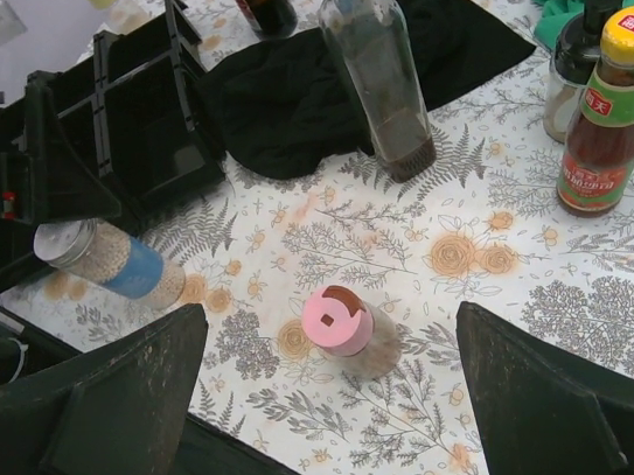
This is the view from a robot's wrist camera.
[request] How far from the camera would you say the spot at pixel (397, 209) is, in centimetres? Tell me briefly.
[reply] Measured from the camera, the spot at pixel (397, 209) is 47.0 centimetres away.
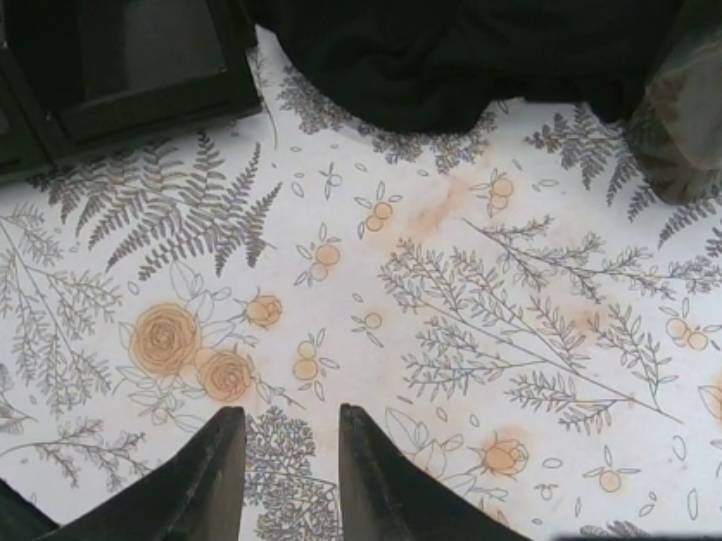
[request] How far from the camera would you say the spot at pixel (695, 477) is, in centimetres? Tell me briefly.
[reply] Measured from the camera, the spot at pixel (695, 477) is 30.5 centimetres away.
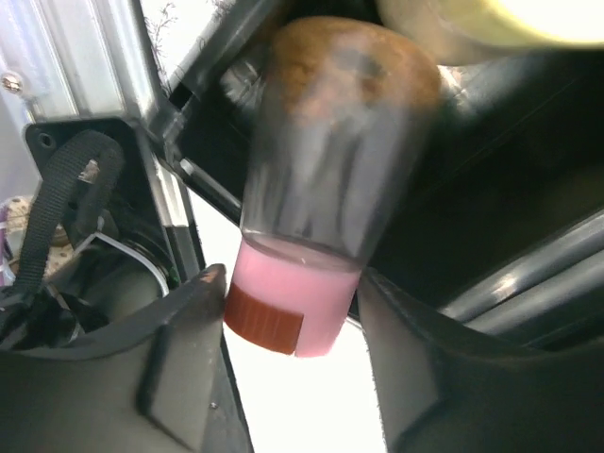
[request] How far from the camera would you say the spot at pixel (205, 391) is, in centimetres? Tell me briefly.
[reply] Measured from the camera, the spot at pixel (205, 391) is 11.8 centimetres away.
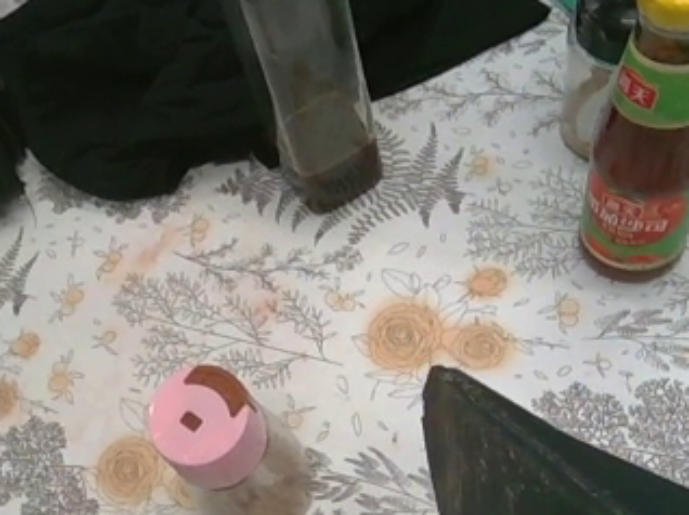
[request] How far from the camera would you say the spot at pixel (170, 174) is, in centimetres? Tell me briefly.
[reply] Measured from the camera, the spot at pixel (170, 174) is 55.3 centimetres away.
